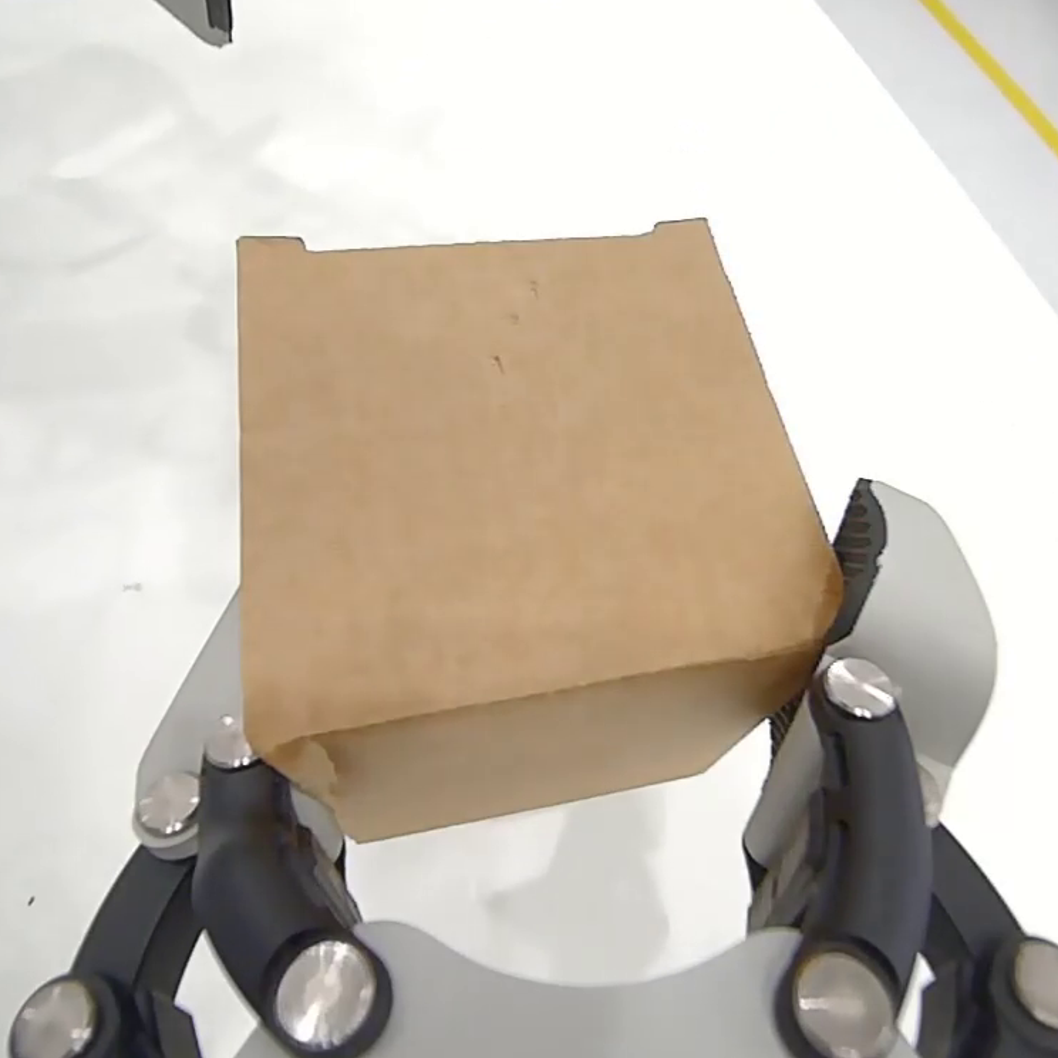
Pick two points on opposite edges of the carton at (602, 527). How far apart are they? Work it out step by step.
Real size ~ 7.8 cm
Edges: (241, 542), (819, 519)
Size in pixels = sqrt((819 - 241)**2 + (542 - 519)**2) = 578 px
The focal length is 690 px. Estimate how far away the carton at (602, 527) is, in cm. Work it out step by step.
Depth = focal length * real size / size in pixels = 690 * 7.8 / 578 = 9.3 cm
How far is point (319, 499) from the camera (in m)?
0.090
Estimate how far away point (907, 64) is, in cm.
187.8
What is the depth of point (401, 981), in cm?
5.9
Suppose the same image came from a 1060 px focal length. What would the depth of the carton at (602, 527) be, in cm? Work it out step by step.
Depth = focal length * real size / size in pixels = 1060 * 7.8 / 578 = 14.3 cm
